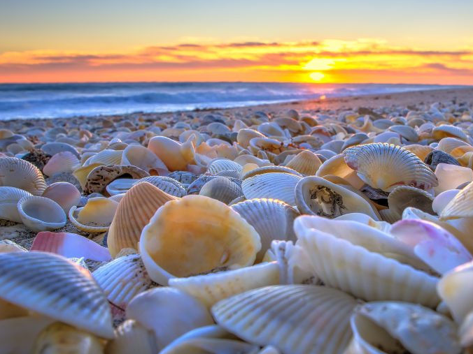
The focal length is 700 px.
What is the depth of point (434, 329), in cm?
18.6
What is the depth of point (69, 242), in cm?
36.3
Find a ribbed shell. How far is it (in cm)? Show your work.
Pixel: (292, 321)
Opposite edges: (213, 307), (350, 333)
Size in the image = sqrt((350 - 213)**2 + (333 - 307)**2) = 139 px
Physical size ~ 4.3 cm
Depth = focal length * physical size / size in the image = 700 * 4.3 / 139 = 21.7 cm
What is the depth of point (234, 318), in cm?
21.7
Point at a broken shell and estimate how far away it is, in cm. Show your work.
Pixel: (196, 239)
Opposite edges: (138, 246), (256, 232)
Size in the image = sqrt((256 - 138)**2 + (246 - 232)**2) = 119 px
Physical size ~ 4.9 cm
Depth = focal length * physical size / size in the image = 700 * 4.9 / 119 = 28.8 cm
